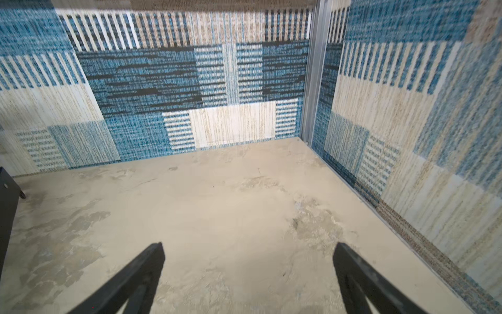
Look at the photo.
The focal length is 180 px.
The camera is 25.3 cm above the table.
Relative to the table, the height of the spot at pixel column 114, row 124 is 8.8 cm.
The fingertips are 16.0 cm off the table.
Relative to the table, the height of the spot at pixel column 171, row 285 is 0.0 cm.
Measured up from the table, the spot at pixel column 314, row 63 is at 19.8 cm.
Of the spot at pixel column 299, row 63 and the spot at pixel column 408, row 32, the spot at pixel column 299, row 63 is lower.
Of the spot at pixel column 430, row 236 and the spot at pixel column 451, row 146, the spot at pixel column 430, row 236 is lower.
